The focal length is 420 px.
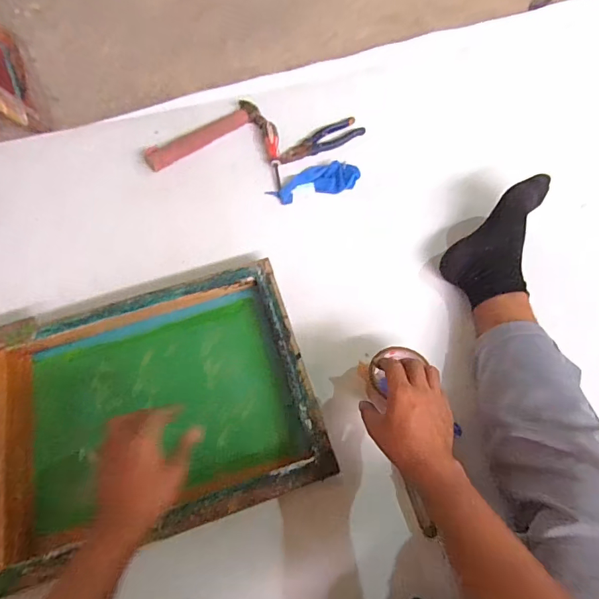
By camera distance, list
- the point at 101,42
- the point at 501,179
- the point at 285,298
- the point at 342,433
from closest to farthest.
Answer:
1. the point at 342,433
2. the point at 285,298
3. the point at 501,179
4. the point at 101,42

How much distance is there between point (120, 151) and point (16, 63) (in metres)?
0.385

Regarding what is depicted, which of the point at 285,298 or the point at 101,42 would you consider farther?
the point at 101,42

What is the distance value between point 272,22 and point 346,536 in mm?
1203

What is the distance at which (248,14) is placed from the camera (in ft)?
3.731

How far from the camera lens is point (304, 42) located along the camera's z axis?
1097 millimetres

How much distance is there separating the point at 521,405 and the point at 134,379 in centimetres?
55.3

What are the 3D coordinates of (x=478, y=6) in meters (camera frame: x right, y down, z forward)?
(0.481, -0.787, 1.136)

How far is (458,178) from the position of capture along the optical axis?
2.757 feet

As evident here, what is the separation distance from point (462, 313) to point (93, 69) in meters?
1.018

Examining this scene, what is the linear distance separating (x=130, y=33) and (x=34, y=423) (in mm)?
1007

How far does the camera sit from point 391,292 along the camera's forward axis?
0.739m

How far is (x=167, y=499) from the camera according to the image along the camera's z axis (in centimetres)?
45.3

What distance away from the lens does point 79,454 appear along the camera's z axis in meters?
0.597

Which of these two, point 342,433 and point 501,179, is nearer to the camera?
point 342,433

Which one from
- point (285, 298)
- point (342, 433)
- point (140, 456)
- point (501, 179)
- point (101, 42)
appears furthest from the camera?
point (101, 42)

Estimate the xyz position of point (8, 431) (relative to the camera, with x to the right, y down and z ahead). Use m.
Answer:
(-0.407, 0.185, 0.587)

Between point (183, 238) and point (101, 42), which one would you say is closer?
point (183, 238)

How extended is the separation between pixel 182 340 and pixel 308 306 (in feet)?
0.729

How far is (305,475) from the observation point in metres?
0.562

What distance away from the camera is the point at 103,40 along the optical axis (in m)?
1.073

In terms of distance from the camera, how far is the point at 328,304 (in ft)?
2.438

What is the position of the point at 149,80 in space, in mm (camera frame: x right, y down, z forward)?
(-371, -542, 1045)
